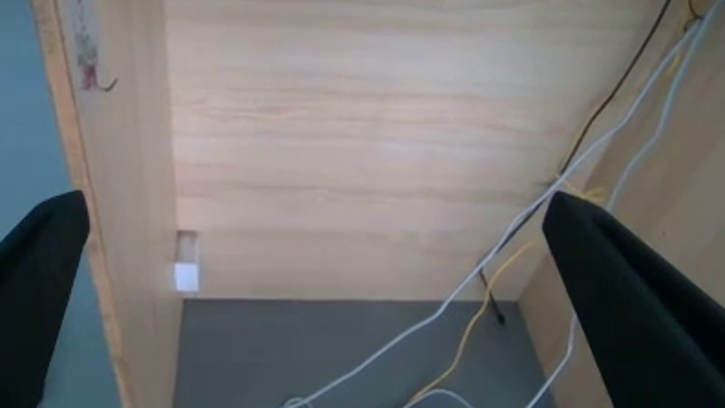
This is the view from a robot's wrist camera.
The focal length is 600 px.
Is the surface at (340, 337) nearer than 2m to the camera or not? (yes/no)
Yes
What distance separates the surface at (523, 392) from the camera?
About 1.25m
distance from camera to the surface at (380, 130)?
About 1.04m
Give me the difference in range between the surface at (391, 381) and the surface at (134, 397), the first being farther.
About 0.56m
